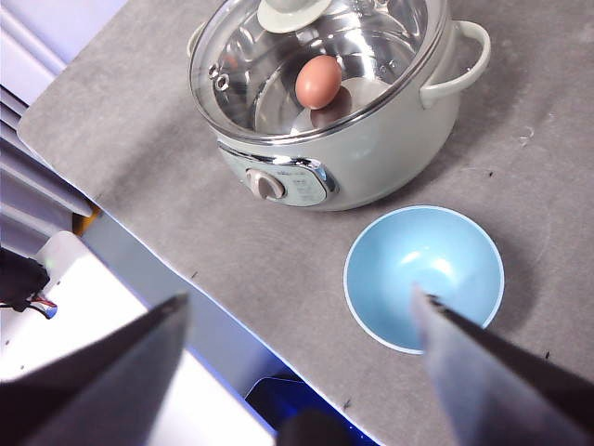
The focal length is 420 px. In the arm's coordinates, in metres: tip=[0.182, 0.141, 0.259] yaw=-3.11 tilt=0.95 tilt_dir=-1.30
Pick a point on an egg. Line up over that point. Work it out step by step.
Egg: at (318, 82)
Going straight down, the gripper lands at: (398, 408)
Gap right in the image ≈ -0.036 m
Gap up in the image ≈ 0.285 m
Image right, in the arm's axes = (cos(yaw), sin(yaw)) = (cos(-3.11), sin(-3.11)) = (-1.000, -0.032)
Image up, in the arm's axes = (-sin(yaw), cos(yaw)) = (0.032, -1.000)
Move = gap right * image right + gap up * image up = -0.036 * (-1.000, -0.032) + 0.285 * (0.032, -1.000) = (0.045, -0.284) m
New position = tip + move = (0.182, 0.141) + (0.045, -0.284) = (0.227, -0.143) m
Distance to move = sqrt(0.045^2 + (-0.284)^2) = 0.288 m
Lined up before the move (within 0.02 m)? 0.288 >= 0.02, so no
